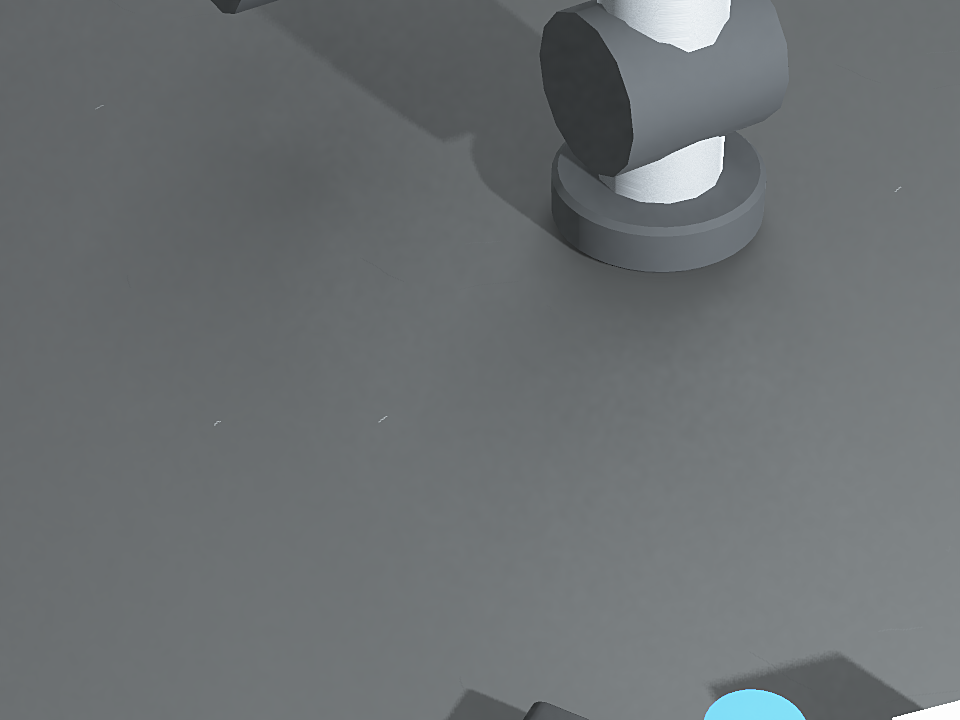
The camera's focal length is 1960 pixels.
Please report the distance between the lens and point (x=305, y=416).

43.6 inches.

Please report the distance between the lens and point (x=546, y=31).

46.0 inches.

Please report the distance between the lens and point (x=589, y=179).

47.7 inches.

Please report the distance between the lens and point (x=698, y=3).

43.6 inches.

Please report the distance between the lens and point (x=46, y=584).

39.9 inches.

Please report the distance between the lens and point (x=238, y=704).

37.5 inches.

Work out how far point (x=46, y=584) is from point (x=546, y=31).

17.2 inches.

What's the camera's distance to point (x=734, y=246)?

47.2 inches.

